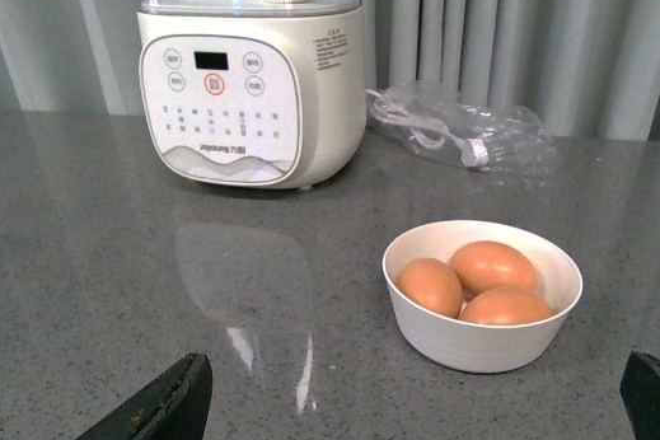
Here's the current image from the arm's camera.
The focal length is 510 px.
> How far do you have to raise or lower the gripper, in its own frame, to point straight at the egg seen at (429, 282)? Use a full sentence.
For the arm to point straight at the egg seen at (429, 282), its up/down shift in the tool frame is 94 millimeters down.
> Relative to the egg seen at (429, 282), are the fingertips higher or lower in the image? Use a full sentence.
In the image, the fingertips appear lower than the egg seen at (429, 282).
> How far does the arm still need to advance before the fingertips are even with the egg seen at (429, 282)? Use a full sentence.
Moving straight along its axis, the tool tip reaches the level of the egg seen at (429, 282) after 174 millimeters.
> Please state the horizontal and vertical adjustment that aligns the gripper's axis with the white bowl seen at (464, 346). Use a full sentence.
The alignment correction needed for the white bowl seen at (464, 346) in the gripper's frame is 45 millimeters right and 110 millimeters down.
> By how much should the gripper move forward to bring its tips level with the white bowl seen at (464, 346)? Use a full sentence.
The fingertips would draw level with the white bowl seen at (464, 346) after a forward move of 136 millimeters.
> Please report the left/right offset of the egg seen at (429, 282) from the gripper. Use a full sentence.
To be in line with the egg seen at (429, 282), the fingertips should slide 29 millimeters right.
